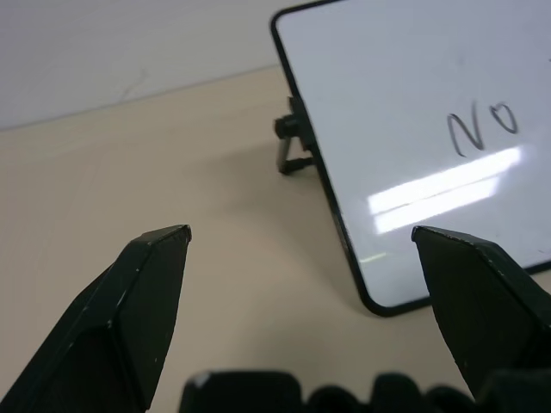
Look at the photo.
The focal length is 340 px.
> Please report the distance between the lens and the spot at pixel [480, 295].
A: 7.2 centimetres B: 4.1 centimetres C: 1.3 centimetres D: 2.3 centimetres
A
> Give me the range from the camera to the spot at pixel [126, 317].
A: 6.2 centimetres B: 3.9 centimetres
A
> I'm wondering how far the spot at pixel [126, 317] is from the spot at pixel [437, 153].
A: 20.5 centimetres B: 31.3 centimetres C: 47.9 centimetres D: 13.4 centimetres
A
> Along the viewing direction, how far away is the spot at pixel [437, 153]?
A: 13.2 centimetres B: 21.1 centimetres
B
